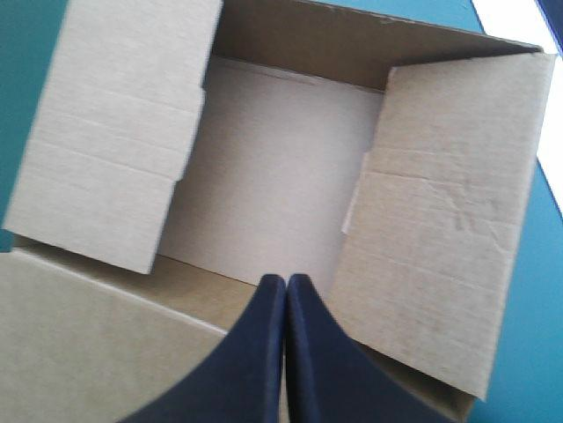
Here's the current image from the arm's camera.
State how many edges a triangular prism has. Nine edges
Please determine how far apart the spot at x=128, y=144 and the open tray at x=273, y=184 are. 0.145m
quick q: the spot at x=456, y=13 farther from cam than the spot at x=128, y=144? True or false? true
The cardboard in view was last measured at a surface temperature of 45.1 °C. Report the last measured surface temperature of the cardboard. 45.1 °C
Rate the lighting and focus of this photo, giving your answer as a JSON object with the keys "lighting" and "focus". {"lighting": "bright enough to see clearly", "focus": "mostly sharp"}
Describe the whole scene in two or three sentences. An open brown cardboard box with its flaps folded out sits on a blue-green surface, and no objects can be seen inside it. Dark, pointed gripper fingers reach in from the bottom of the view, and a white strip shows at the upper right.
What's the distance to the spot at x=326, y=86 from the camera position? 0.366m
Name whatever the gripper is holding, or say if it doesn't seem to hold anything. Nothing that can be seen
